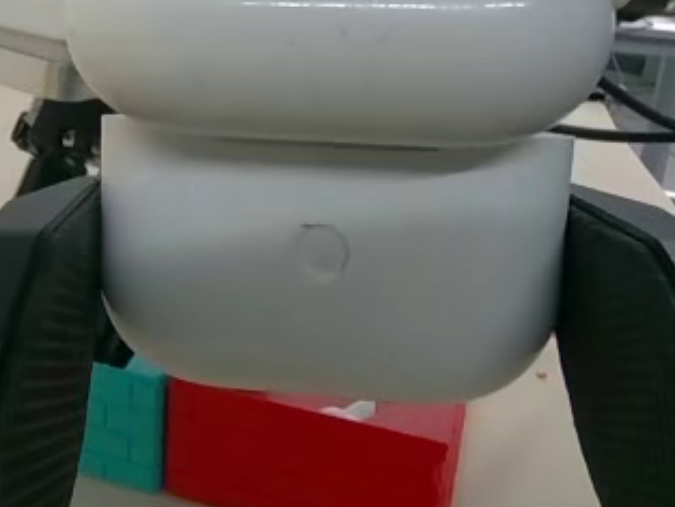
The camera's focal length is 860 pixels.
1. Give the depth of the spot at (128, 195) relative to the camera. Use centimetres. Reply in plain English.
The depth of the spot at (128, 195) is 9 cm.
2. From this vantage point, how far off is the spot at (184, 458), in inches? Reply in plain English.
From where the picture was taken, the spot at (184, 458) is about 10 in away.
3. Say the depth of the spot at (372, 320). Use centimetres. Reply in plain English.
The spot at (372, 320) lies at roughly 9 cm from the camera.
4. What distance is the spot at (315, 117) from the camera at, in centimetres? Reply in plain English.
Seen from the camera, the spot at (315, 117) lies at a depth of 8 cm.
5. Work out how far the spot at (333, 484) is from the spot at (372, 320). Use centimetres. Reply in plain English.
The 3D distance between the spot at (333, 484) and the spot at (372, 320) comes to 17 cm.
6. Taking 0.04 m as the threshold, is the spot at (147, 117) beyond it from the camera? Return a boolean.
True
